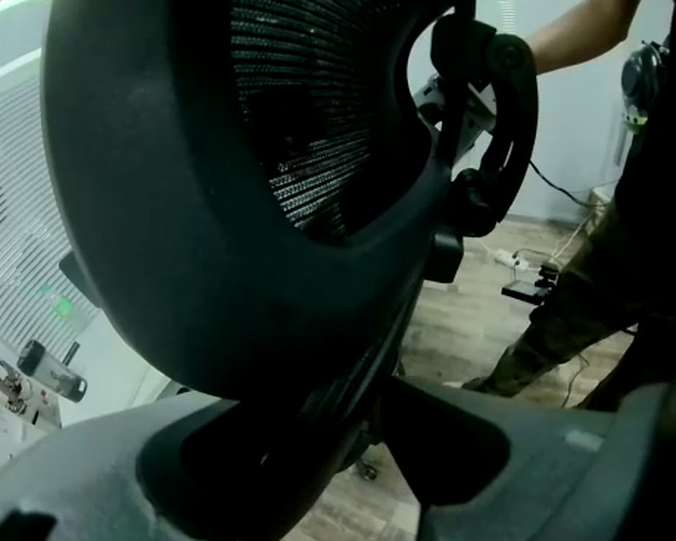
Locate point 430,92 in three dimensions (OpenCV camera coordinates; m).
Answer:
(0.117, -0.221, 0.223)

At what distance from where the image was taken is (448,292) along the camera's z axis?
130.2 cm

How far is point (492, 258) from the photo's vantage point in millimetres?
1401

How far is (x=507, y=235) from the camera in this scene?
1.525 metres

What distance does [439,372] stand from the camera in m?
0.977

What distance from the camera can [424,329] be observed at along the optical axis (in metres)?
1.167

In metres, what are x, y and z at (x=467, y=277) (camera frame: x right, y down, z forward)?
(0.845, 0.046, 1.345)

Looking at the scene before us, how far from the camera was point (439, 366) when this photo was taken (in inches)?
39.33

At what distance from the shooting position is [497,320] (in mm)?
1081

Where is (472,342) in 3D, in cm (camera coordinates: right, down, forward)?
(70.1, 37.3, 103.9)

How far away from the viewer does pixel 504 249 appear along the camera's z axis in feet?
4.670

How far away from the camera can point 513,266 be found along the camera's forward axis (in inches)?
50.48
